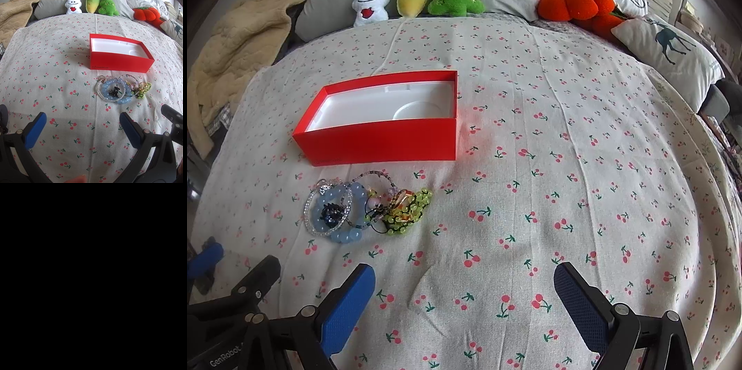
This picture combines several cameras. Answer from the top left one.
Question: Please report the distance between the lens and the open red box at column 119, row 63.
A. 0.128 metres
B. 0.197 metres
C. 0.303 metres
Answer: B. 0.197 metres

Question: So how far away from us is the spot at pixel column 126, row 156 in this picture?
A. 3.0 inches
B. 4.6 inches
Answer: B. 4.6 inches

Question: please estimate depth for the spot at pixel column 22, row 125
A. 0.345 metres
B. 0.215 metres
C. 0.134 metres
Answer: C. 0.134 metres

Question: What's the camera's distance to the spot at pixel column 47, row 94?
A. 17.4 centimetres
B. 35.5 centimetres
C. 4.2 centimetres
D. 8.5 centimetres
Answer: A. 17.4 centimetres

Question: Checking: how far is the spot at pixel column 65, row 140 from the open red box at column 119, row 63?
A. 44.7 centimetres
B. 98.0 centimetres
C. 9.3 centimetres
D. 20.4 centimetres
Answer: D. 20.4 centimetres

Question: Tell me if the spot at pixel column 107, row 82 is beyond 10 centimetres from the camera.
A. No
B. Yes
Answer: B. Yes

